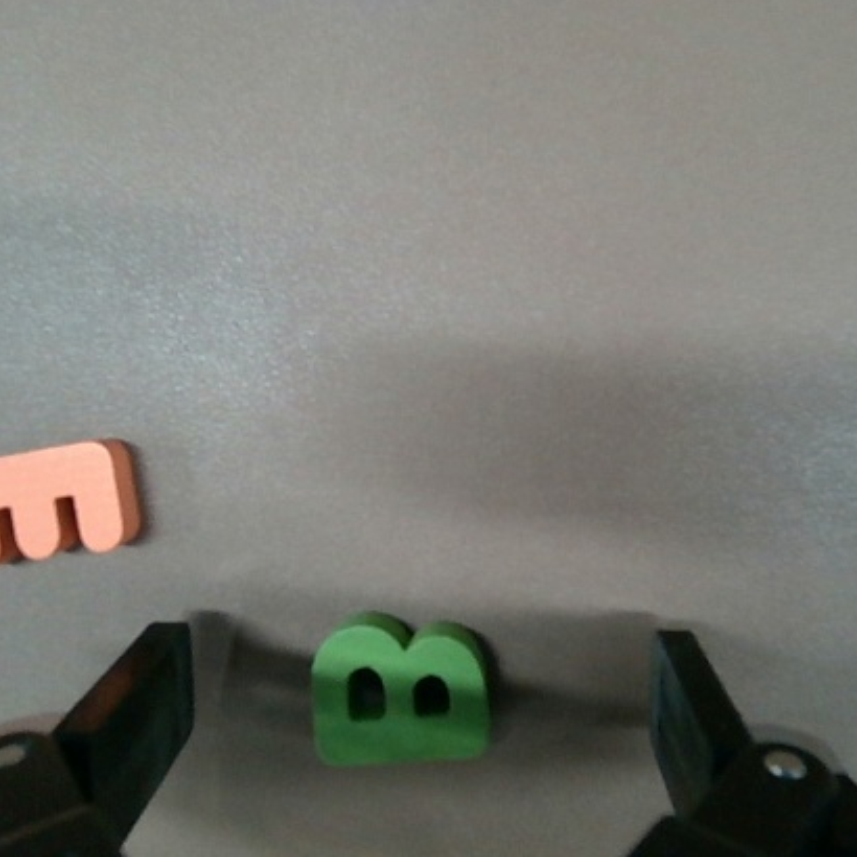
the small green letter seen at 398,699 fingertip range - 20 mm
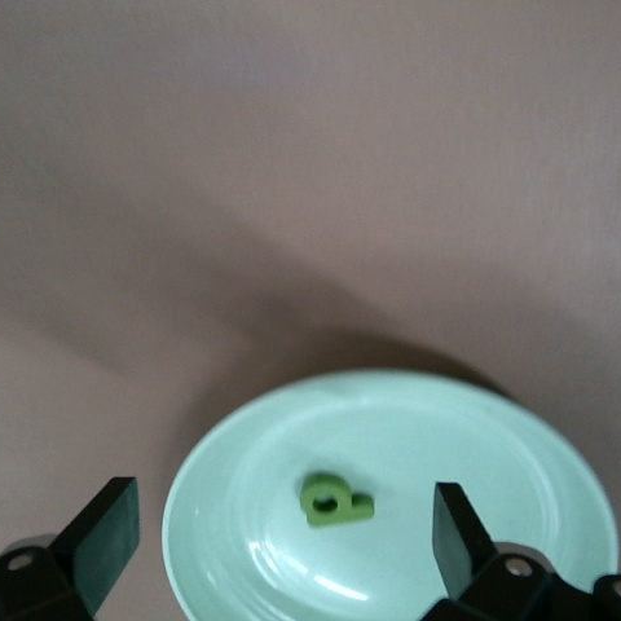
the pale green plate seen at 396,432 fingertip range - 70 mm
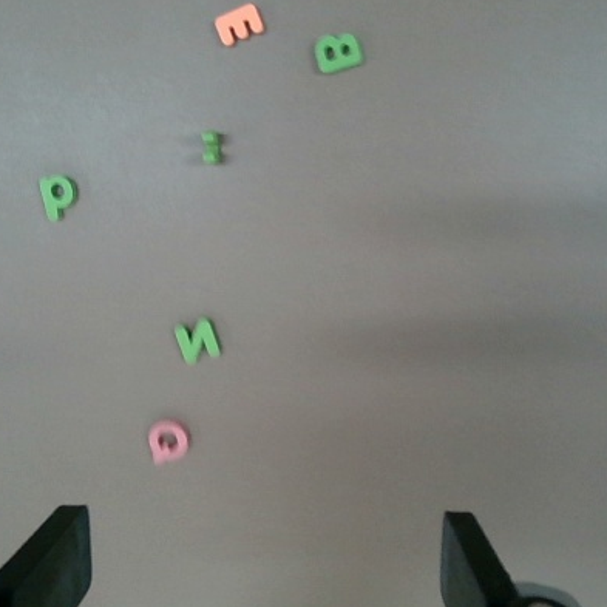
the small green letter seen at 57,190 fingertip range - 388 mm
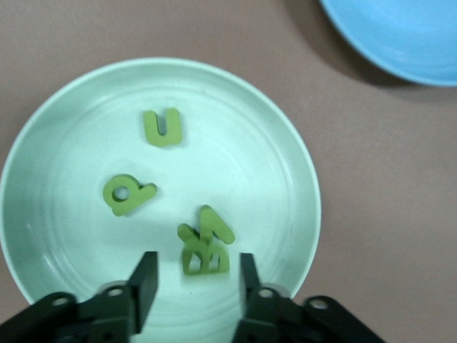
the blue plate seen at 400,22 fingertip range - 210 mm
